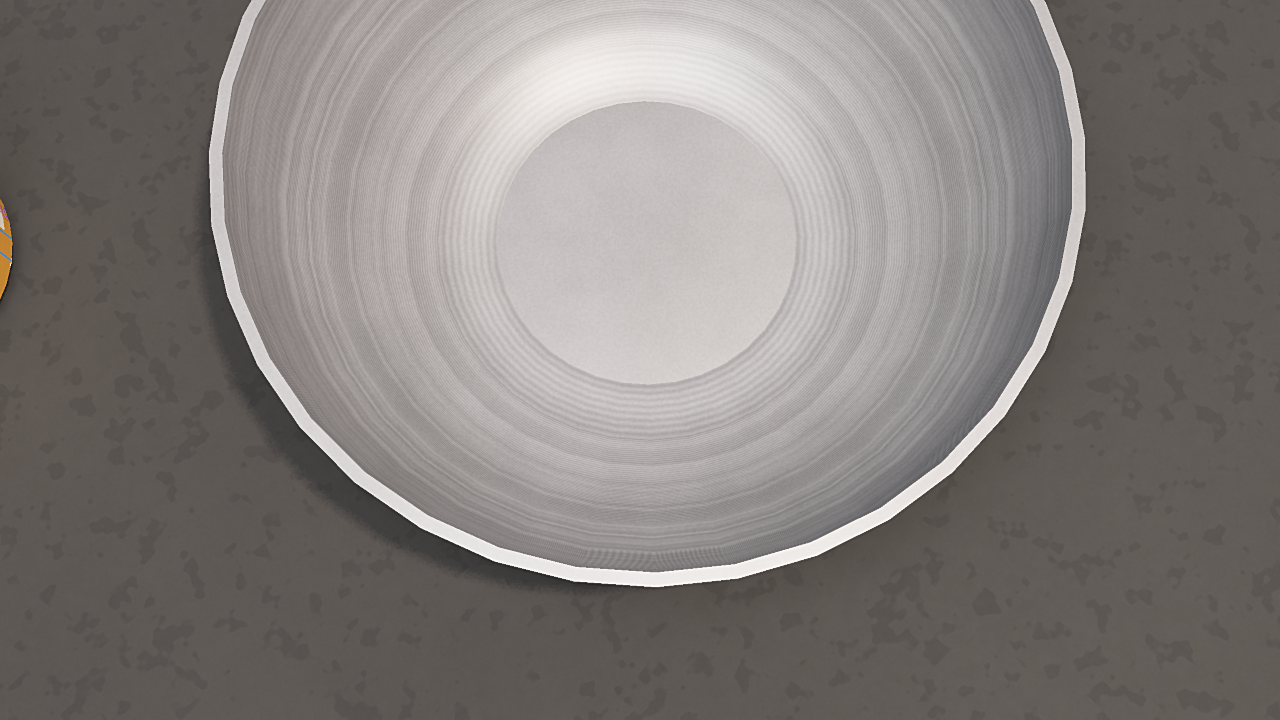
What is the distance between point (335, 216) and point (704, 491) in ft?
0.380

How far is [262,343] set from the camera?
32.0cm

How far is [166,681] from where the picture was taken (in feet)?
1.210

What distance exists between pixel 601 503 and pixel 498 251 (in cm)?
7.9

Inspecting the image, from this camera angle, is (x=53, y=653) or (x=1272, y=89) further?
(x=1272, y=89)

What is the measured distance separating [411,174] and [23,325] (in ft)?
0.366

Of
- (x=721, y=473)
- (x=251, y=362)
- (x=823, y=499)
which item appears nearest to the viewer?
(x=823, y=499)

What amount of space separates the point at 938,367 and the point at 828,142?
0.249 ft

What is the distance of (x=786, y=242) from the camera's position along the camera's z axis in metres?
0.393

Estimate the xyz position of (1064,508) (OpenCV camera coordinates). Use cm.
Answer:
(11.0, 3.8, 37.9)

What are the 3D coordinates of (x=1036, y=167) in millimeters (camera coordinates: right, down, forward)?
(94, -46, 348)

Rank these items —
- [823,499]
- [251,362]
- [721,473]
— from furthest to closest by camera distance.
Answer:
[251,362], [721,473], [823,499]

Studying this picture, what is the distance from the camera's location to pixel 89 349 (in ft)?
1.281

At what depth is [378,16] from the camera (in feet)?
1.232

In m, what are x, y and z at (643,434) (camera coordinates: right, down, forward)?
(0.001, 0.019, 0.377)

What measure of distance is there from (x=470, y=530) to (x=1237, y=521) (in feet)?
0.656

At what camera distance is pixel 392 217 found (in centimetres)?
38.3

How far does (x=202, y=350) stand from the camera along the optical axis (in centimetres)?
39.0

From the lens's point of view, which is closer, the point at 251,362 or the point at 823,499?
the point at 823,499

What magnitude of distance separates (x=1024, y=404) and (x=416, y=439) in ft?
0.520

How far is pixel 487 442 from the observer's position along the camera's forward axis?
0.365 meters

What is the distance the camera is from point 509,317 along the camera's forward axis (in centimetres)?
38.8

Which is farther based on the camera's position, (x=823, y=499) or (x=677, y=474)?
(x=677, y=474)
